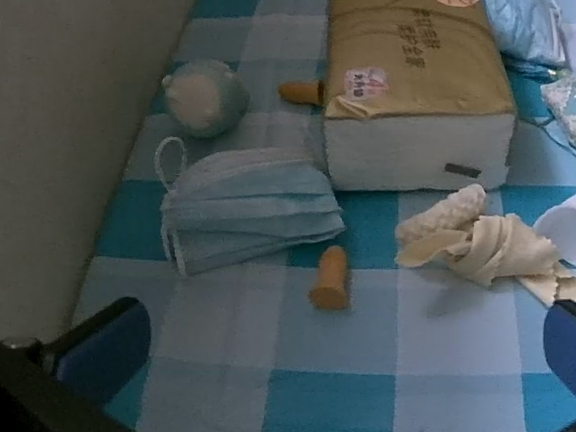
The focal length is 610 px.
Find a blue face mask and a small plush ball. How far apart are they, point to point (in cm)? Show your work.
Blue face mask: at (241, 209), depth ≈ 28.3 cm
Small plush ball: at (202, 97), depth ≈ 33.1 cm
Offset across the image ≈ 6.6 cm
Depth offset = 33.1 − 28.3 = 4.8 cm
Distance = √(offset across the image² + depth offset²) = √(6.6² + 4.8²) = 8.2 cm
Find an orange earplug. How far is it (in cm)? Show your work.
Pixel: (330, 278)
Edge pixels: (329, 247), (329, 310)
Apparent size = 310 − 247 = 63 px
Real size ≈ 3.0 cm
Distance from the camera = focal length × real size / apparent size = 610 × 3.0 / 63 = 29.0 cm
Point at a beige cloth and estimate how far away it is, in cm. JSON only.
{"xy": [476, 241], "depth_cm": 26.8}
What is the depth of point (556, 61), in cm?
38.7
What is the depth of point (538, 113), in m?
0.365
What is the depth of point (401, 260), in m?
0.261
